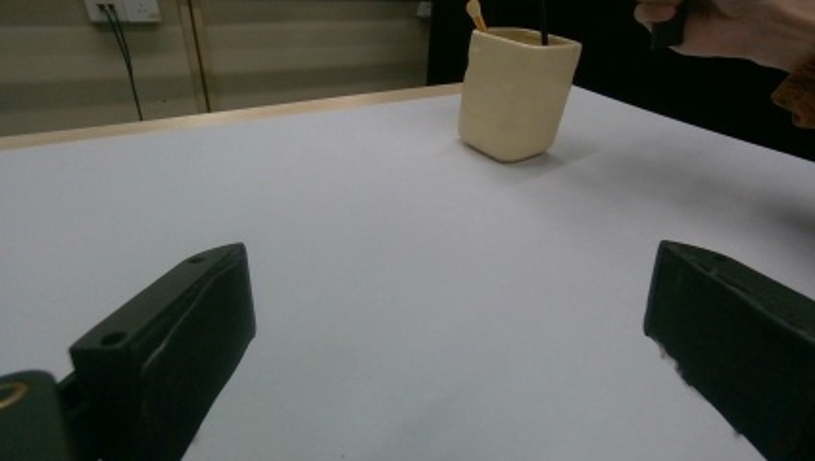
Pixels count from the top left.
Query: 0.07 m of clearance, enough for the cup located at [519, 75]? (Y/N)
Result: N.
